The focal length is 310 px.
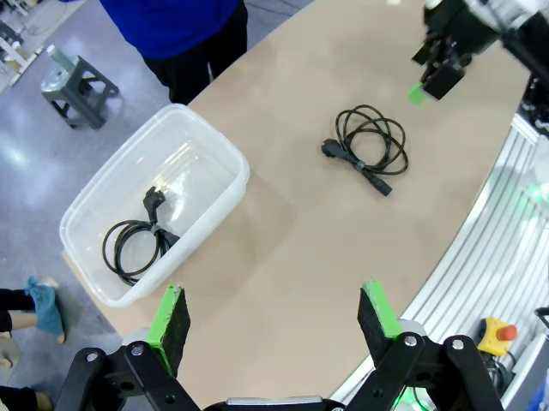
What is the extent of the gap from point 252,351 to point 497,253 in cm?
63.6

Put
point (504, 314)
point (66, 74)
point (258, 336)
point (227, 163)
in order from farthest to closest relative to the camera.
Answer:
point (66, 74) → point (504, 314) → point (227, 163) → point (258, 336)

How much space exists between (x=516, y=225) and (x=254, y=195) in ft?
2.27

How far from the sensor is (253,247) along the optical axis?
55.3 cm

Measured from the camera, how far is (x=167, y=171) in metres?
0.59

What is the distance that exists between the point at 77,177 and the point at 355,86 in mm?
1758

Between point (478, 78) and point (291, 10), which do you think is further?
point (291, 10)

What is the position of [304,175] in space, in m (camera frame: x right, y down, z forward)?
(0.057, -0.069, 0.579)

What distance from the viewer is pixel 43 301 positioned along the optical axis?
1.33m

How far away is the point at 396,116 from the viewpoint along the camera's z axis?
0.59 m

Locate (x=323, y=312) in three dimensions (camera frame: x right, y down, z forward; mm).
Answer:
(87, 175, 513)

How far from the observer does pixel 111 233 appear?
1.847 ft

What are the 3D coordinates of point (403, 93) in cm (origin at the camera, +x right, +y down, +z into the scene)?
(28.6, -25.9, 60.9)

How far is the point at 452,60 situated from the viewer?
29.8cm

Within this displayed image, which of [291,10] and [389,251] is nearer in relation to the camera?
[389,251]

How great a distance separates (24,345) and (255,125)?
2.07m

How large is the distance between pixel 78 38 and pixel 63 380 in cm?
266.5

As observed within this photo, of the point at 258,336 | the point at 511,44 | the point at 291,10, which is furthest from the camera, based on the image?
the point at 291,10

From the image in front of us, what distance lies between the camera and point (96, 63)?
75.09 inches

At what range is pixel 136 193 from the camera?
22.62 inches

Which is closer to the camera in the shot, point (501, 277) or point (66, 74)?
point (501, 277)

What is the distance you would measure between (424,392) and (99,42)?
287.5 centimetres

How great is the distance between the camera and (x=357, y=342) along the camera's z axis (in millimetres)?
494
